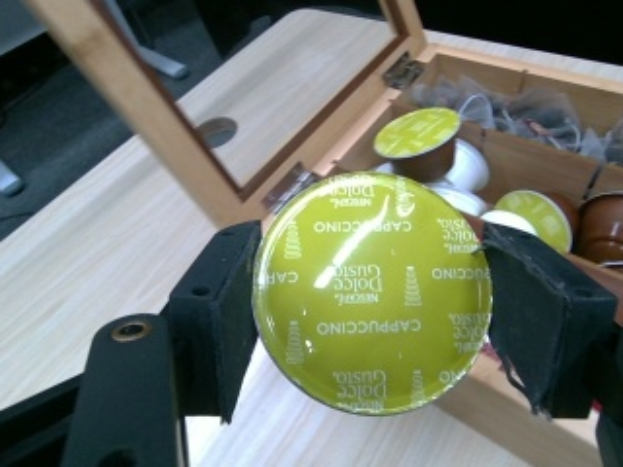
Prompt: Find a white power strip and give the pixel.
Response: I can't find the white power strip in this picture.

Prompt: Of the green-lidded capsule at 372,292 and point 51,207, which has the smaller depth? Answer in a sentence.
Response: Pretty sure it's the green-lidded capsule at 372,292.

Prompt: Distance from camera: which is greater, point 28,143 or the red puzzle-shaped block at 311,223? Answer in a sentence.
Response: I can't see the red puzzle-shaped block here.

